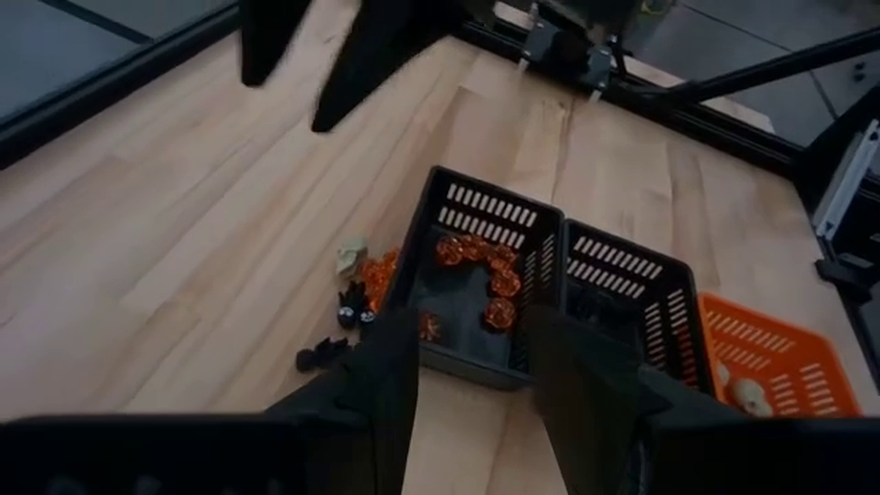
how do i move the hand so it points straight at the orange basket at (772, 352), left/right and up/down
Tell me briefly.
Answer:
Just 10.1 inches to the right and 5.7 inches down.
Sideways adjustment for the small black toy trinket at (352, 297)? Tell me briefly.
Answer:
Maybe 2.9 inches to the left.
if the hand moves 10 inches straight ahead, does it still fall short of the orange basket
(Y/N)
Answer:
N
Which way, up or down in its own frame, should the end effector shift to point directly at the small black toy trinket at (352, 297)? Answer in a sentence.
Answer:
For pointing at the small black toy trinket at (352, 297), the required vertical shift in the gripper's own frame is down.
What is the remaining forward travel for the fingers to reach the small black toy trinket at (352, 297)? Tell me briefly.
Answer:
Still 7.4 inches.
